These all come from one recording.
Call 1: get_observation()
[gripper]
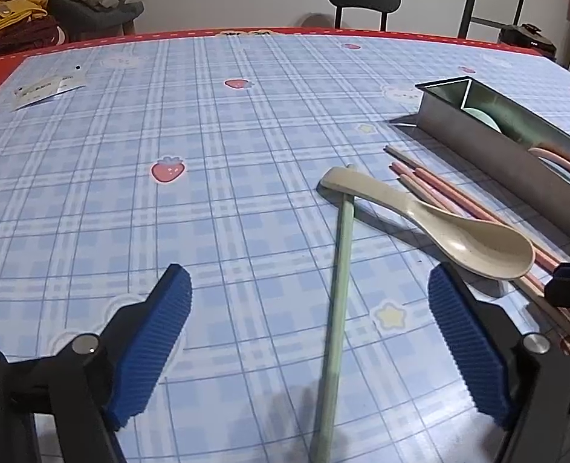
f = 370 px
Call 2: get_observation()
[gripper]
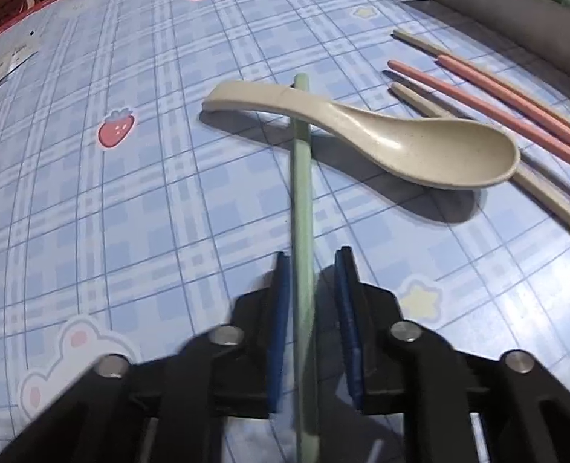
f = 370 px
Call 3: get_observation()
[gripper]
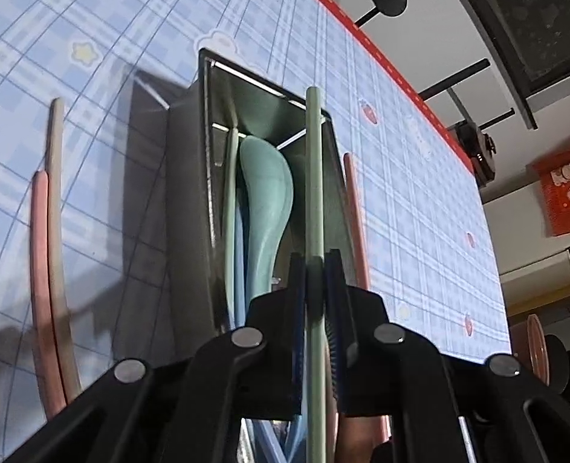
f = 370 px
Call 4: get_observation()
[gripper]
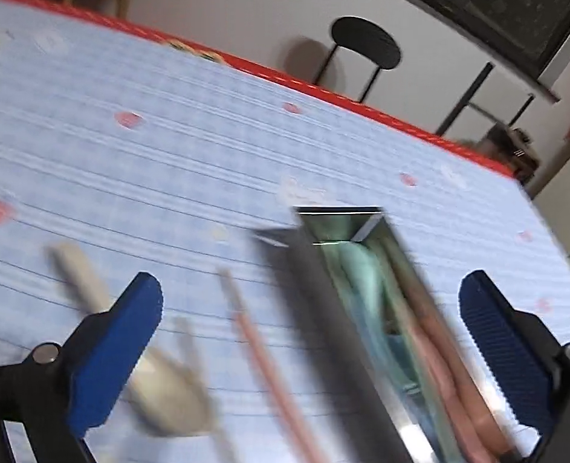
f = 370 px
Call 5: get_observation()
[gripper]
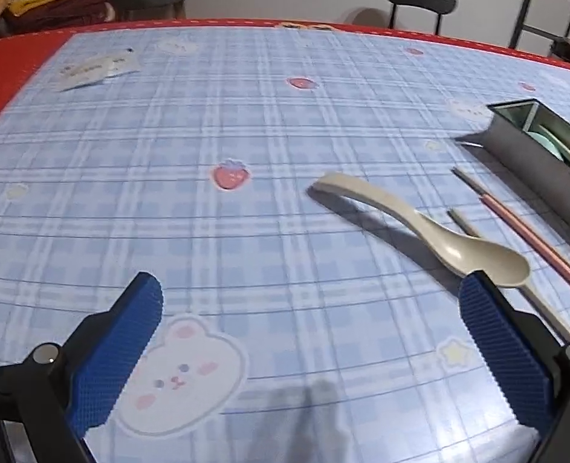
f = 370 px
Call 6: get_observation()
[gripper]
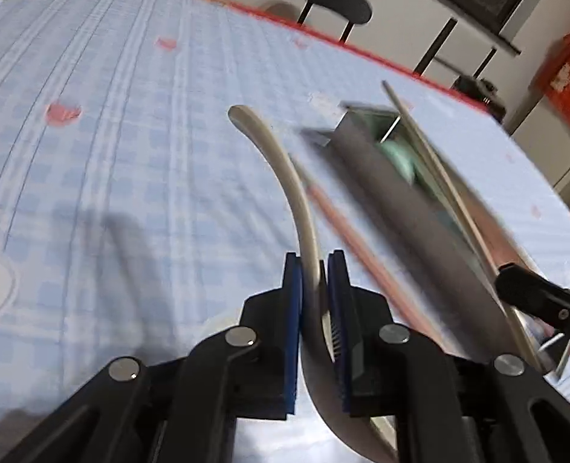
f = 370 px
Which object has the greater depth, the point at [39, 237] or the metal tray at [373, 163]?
the metal tray at [373, 163]

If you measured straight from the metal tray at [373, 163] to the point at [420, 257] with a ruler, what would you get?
8.5 centimetres

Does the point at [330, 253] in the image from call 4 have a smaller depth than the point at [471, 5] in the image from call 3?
yes

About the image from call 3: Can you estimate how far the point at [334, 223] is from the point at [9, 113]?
16.3 centimetres

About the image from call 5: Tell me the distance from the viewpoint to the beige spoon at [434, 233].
20.5 centimetres

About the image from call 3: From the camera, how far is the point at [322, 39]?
34.9 centimetres

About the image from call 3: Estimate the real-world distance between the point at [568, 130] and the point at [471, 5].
97.8 centimetres

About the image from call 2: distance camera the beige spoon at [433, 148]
13.6 centimetres

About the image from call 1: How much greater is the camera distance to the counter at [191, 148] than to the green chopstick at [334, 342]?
10.4 centimetres

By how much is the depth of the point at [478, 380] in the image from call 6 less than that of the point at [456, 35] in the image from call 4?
109.7 centimetres

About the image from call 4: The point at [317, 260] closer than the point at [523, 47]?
yes

